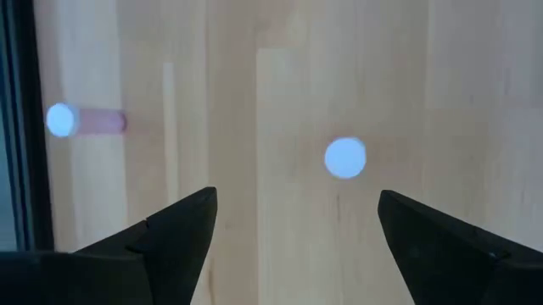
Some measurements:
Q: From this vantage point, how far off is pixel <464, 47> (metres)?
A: I'd estimate 0.211 m.
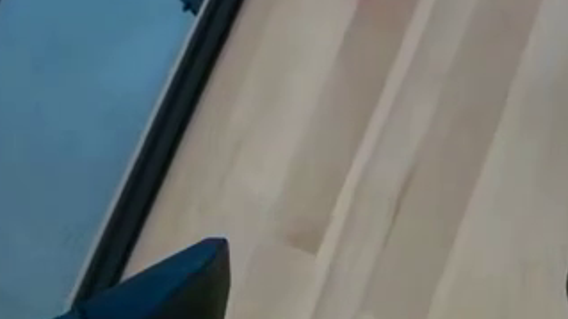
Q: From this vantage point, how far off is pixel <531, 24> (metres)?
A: I'd estimate 0.434 m.
